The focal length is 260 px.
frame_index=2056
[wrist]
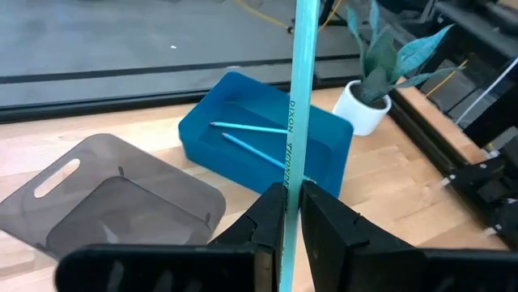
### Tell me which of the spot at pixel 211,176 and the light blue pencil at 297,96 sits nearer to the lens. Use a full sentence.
Of the spot at pixel 211,176 and the light blue pencil at 297,96, the lower depth value goes to the light blue pencil at 297,96.

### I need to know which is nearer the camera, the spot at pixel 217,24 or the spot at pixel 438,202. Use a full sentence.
In the depth comparison of the spot at pixel 217,24 and the spot at pixel 438,202, the closer one is the spot at pixel 438,202.

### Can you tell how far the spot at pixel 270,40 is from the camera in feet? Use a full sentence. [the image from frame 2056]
From where the picture was taken, the spot at pixel 270,40 is about 8.6 feet away.

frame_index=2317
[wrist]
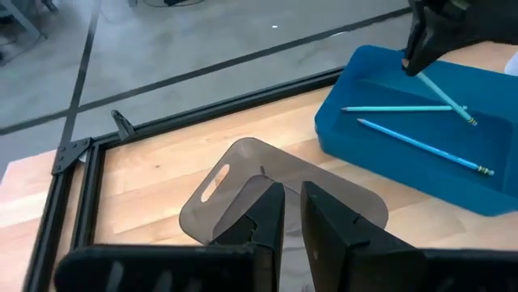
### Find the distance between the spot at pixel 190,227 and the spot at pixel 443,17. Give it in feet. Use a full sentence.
The actual distance between the spot at pixel 190,227 and the spot at pixel 443,17 is close to 1.1 feet.

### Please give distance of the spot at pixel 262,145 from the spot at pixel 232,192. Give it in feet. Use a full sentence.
The spot at pixel 262,145 and the spot at pixel 232,192 sit about 0.3 feet from each other.

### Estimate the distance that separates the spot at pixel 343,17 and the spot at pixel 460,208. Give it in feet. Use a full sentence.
As the crow flies, the spot at pixel 343,17 to the spot at pixel 460,208 is 7.1 feet.

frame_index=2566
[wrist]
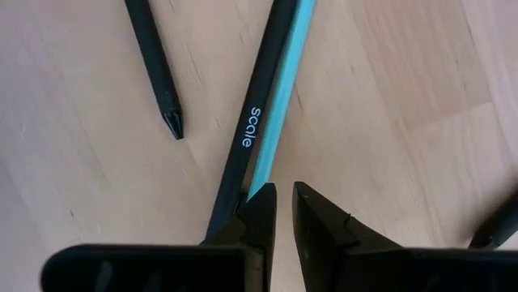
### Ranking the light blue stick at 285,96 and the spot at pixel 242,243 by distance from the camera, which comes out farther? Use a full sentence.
Of the pair the light blue stick at 285,96 and the spot at pixel 242,243, the one farther out is the light blue stick at 285,96.

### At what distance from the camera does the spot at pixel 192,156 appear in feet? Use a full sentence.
Along the camera's viewing axis, the spot at pixel 192,156 is 0.4 feet out.

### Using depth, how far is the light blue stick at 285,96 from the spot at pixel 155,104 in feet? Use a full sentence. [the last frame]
The segment joining the light blue stick at 285,96 and the spot at pixel 155,104 has a length of 0.2 feet.

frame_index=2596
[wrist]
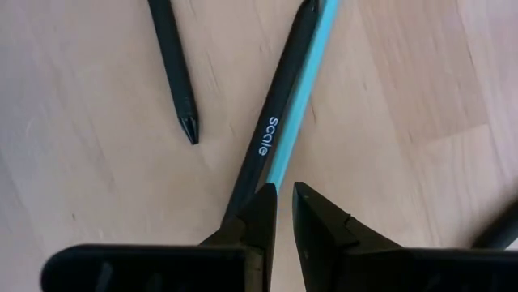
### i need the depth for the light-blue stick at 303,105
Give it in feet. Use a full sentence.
The distance from the camera to the light-blue stick at 303,105 is 0.4 feet.

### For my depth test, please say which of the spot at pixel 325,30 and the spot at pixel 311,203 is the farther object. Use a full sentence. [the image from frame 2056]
Depth comparison of the spot at pixel 325,30 and the spot at pixel 311,203: the farther is the spot at pixel 325,30.

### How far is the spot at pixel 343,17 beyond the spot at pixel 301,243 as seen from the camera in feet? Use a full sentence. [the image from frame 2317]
From the camera, the spot at pixel 343,17 is more distant than the spot at pixel 301,243 by 5.8 feet.

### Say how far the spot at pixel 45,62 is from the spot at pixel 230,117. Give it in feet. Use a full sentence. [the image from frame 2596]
The distance separating the spot at pixel 45,62 and the spot at pixel 230,117 is roughly 0.3 feet.

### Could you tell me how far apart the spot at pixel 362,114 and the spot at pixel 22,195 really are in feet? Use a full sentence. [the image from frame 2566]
The direct distance between the spot at pixel 362,114 and the spot at pixel 22,195 works out to 0.6 feet.

